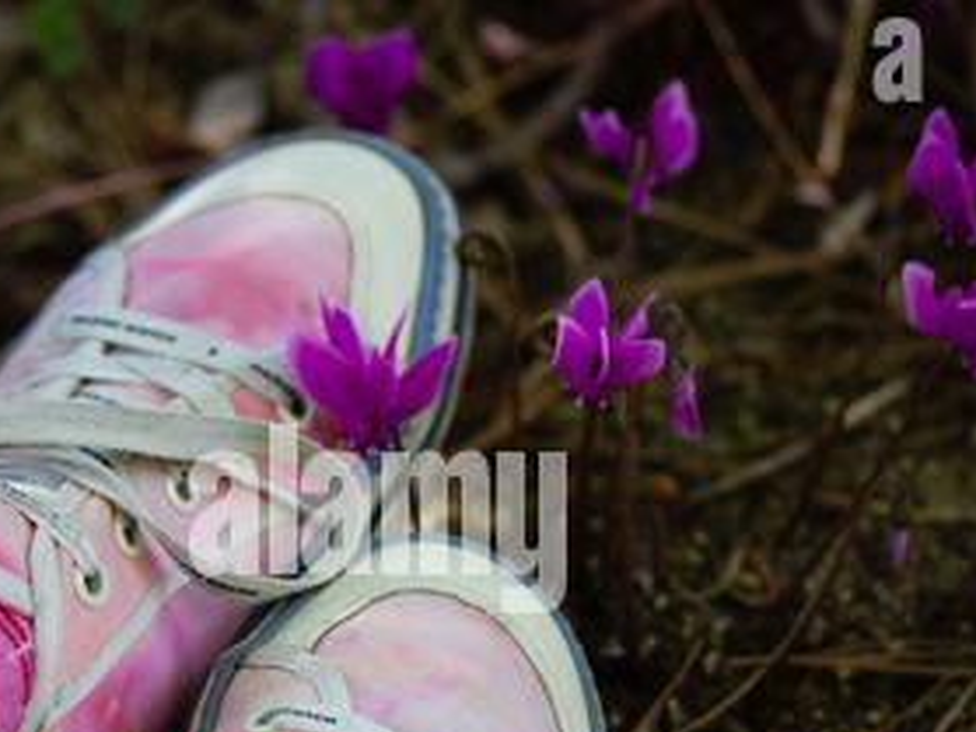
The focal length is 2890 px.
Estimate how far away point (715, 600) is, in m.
0.76
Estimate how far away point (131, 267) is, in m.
0.77
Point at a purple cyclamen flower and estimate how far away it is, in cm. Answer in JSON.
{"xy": [365, 380], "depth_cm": 65.6}
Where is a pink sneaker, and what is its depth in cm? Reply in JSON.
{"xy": [103, 520], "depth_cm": 66.0}
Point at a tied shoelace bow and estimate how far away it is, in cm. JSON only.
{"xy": [68, 464], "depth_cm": 67.0}
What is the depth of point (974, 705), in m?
0.73
